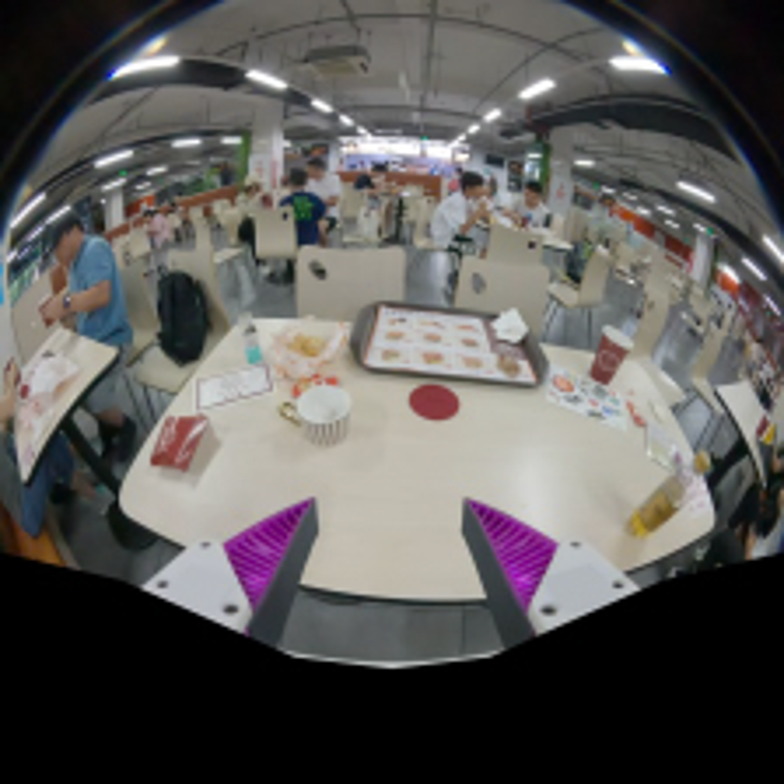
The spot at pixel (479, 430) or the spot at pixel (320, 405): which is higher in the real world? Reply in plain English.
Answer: It's the spot at pixel (320, 405).
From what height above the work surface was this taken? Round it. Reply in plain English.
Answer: It's 15 inches up.
